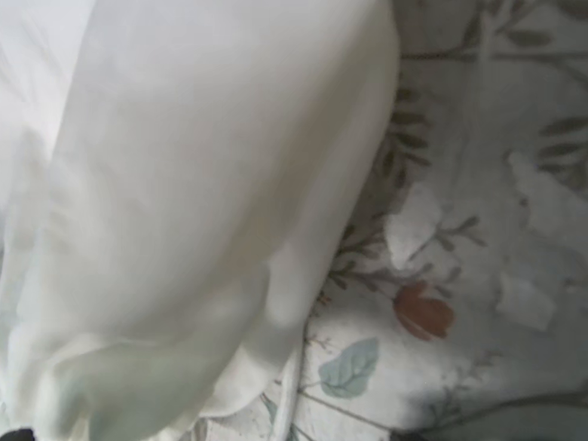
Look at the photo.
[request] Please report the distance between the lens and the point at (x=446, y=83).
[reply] about 8.1 cm
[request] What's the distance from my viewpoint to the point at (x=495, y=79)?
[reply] about 7.7 cm
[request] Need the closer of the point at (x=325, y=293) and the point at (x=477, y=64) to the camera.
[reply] the point at (x=477, y=64)
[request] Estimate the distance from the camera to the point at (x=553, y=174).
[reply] about 7.7 cm
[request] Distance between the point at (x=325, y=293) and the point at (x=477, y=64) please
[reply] about 5.6 cm
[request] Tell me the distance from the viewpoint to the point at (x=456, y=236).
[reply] about 8.7 cm
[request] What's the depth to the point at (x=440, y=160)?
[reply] about 8.4 cm
